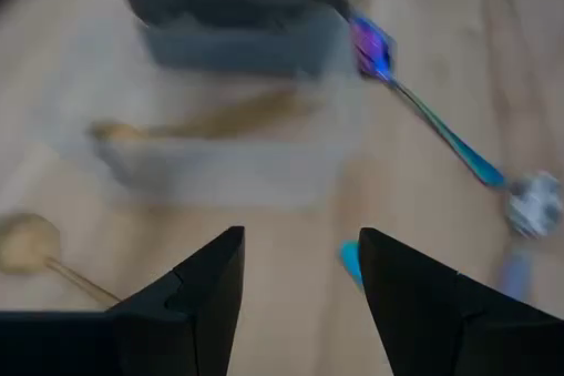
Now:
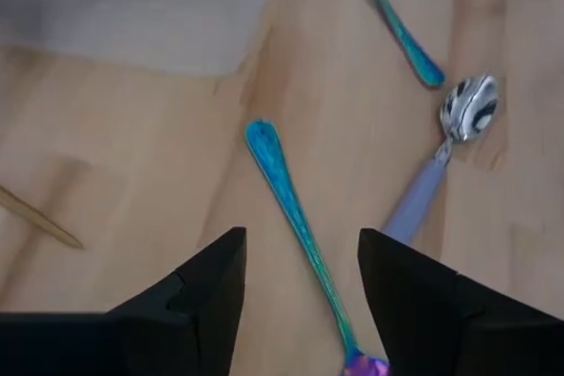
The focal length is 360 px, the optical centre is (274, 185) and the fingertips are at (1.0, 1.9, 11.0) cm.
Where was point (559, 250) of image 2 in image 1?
out of view
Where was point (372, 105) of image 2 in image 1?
[443, 213]
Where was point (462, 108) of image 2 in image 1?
[527, 206]
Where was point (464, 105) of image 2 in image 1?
[528, 204]
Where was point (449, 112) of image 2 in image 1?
[515, 211]
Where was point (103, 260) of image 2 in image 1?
out of view
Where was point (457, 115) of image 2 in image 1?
[523, 214]
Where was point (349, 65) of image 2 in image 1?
[414, 178]
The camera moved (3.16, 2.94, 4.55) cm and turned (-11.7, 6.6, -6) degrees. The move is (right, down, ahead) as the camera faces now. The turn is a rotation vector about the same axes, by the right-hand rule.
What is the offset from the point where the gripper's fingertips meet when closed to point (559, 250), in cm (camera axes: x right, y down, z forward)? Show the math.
Match in image 1: out of view, so can't triangulate
Estimated depth ≈ 23.3 cm
Right of the camera ≈ 18.7 cm
Down from the camera ≈ 4.3 cm
Offset = (right, down, depth) - fingertips = (18.7, 4.3, 23.3) - (1.0, 1.9, 11.0) = (17.7, 2.4, 12.3) cm
Would closing now pinch that exact spot? no
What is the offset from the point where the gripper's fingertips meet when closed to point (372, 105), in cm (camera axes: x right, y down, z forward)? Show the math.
Match in image 1: (443, 213)
Lens distortion: small
Corrected for the turn = (443, 213) rotated by (11.7, -6.6, 6) degrees = (395, 154)
Disparity in y = 154 - 105 = 49 px
Pixels from centre = 154 - 185 = -31 px
Depth = (focal length * move down - pixels from centre * move ahead) / disparity = (360 * 2.94 - (-31) * 4.55) / 49 = (1058.4 - (-141.05)) / 49 = 1199.45 / 49 = 24.5 cm
Right of the camera = (x - centre x) * depth / focal length = (372 - 274) * 24.5 / 360 = 6.7 cm
Down from the camera = (y - centre y) * depth / focal length = (105 - 185) * 24.5 / 360 = -5.4 cm
Offset = (right, down, depth) - fingertips = (6.7, -5.4, 24.5) - (1.0, 1.9, 11.0) = (5.7, -7.3, 13.5) cm
Would closing now pinch that exact spot? no
